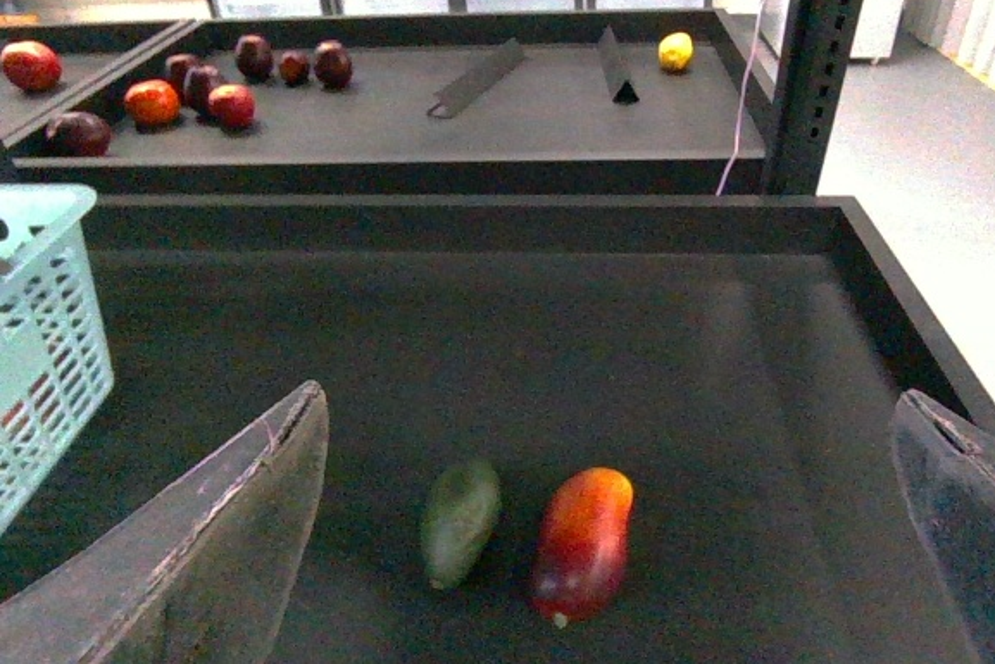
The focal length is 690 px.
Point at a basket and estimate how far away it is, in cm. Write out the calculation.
Position in the image: (43, 335)
Edge pixels: (56, 185), (56, 464)
Size in the image = 464 - 185 = 279 px
Physical size ≈ 23.4 cm
Distance = focal length · physical size / size in the image = 690 · 23.4 / 279 = 57.9 cm
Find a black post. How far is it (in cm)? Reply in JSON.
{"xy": [828, 9], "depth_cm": 71.3}
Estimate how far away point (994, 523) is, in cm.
7.9
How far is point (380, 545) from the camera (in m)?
0.514
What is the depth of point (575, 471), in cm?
57.0
